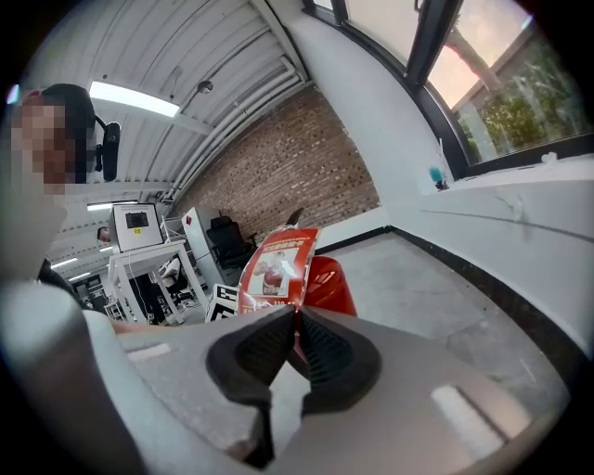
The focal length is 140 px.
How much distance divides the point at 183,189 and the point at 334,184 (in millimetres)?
3548

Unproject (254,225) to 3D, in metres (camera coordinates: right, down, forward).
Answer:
(-0.760, -0.209, 2.402)

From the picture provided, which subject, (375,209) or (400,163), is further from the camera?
(375,209)

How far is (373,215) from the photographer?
5.566ft

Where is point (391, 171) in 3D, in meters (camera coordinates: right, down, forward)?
(0.747, -0.535, 0.941)

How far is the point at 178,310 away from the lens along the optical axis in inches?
72.61

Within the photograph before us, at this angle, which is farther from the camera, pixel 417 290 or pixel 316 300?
pixel 417 290

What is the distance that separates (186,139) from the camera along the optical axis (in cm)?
194.0

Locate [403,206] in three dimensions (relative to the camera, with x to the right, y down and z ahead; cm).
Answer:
(84.6, -25.2, 95.8)

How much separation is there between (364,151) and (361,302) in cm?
160.3

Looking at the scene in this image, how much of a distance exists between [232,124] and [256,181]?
1.08 m

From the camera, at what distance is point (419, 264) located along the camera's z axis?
0.68m

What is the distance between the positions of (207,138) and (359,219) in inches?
110.44

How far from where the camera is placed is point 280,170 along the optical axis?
2.03 metres

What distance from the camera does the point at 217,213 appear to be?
254.9 cm

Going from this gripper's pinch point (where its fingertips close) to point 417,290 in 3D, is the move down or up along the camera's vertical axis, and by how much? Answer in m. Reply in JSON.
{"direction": "down", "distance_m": 0.195}

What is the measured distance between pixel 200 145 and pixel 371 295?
368.3 centimetres

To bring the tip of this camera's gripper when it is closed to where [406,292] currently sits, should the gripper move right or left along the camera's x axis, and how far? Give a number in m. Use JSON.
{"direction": "right", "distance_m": 0.524}

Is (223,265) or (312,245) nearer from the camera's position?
(312,245)

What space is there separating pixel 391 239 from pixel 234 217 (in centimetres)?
254.2

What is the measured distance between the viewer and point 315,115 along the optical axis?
5.478 feet

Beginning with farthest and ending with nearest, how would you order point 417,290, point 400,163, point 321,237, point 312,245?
point 321,237 > point 400,163 > point 417,290 > point 312,245

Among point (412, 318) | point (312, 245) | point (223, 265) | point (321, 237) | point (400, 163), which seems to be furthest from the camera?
point (321, 237)

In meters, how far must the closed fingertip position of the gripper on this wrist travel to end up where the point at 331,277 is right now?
0.08

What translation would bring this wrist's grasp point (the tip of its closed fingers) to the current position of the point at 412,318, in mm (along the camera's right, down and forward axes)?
(440, 253, 291)

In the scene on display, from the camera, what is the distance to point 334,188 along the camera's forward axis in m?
1.83

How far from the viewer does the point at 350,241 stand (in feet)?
6.09
